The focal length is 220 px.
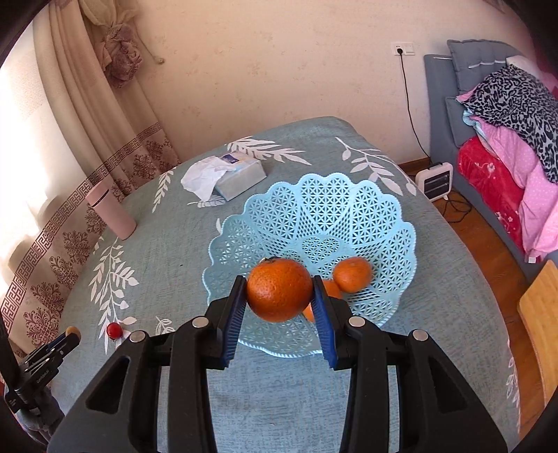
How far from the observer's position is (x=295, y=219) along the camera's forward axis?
0.939ft

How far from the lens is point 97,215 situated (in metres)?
0.561

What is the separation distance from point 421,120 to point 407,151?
0.265 m

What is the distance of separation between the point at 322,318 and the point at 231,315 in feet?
0.129

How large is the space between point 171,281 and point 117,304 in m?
0.146

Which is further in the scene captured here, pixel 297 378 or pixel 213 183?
pixel 213 183

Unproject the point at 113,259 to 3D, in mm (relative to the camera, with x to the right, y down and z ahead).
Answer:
(-395, 75, 407)

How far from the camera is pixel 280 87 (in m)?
0.987

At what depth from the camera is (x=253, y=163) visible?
1.268ft

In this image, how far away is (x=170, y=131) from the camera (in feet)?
3.541

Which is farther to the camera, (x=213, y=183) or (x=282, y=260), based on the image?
(x=213, y=183)

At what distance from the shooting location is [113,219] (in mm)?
424

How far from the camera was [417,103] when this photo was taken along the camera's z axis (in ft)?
3.343

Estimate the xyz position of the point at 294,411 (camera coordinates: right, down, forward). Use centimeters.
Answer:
(1.6, 16.0, 13.7)

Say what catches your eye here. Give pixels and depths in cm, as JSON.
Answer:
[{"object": "tomato", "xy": [113, 329], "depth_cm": 24.0}, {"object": "orange", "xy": [352, 274], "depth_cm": 18.2}, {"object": "light blue lattice basket", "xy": [314, 209], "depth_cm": 28.0}]

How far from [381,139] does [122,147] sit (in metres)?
1.478

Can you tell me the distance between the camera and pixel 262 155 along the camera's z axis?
0.481 meters

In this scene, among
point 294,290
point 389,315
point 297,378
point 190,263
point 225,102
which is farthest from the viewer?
point 225,102
